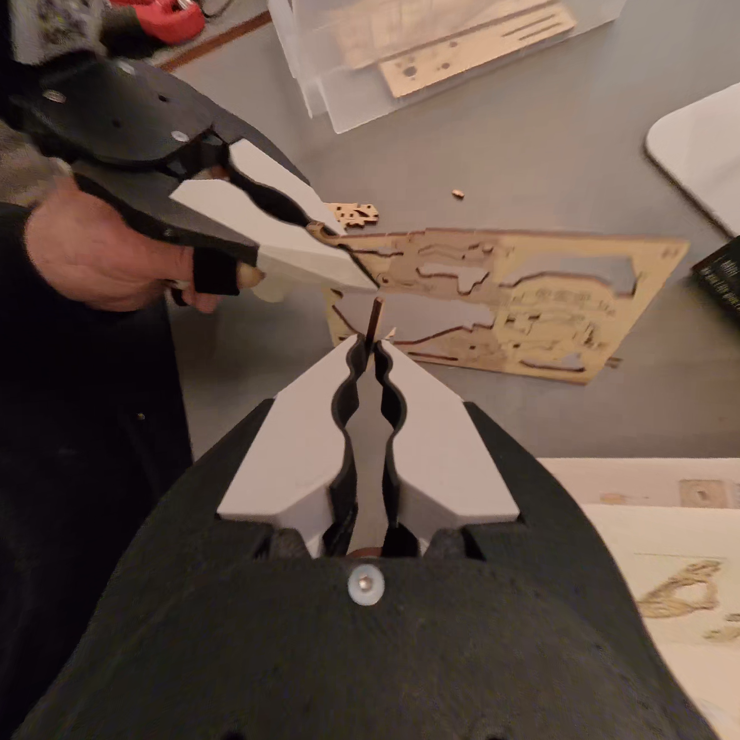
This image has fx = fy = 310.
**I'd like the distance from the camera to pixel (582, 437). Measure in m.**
Approximately 0.183 m.

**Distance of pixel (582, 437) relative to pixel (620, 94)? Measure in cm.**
About 28.0 cm apart.

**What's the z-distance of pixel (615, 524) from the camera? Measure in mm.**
The depth is 123 mm.

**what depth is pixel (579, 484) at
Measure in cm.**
The camera is 15.5 cm from pixel (579, 484).

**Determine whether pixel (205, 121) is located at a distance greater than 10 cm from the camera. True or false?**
true

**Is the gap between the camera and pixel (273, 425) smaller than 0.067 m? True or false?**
false

